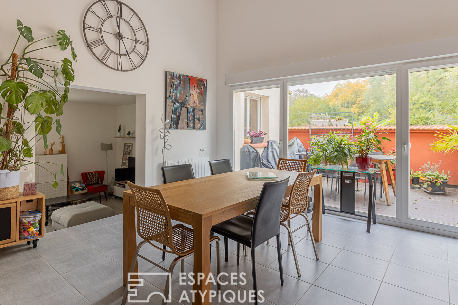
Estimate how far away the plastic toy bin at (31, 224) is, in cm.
272.7
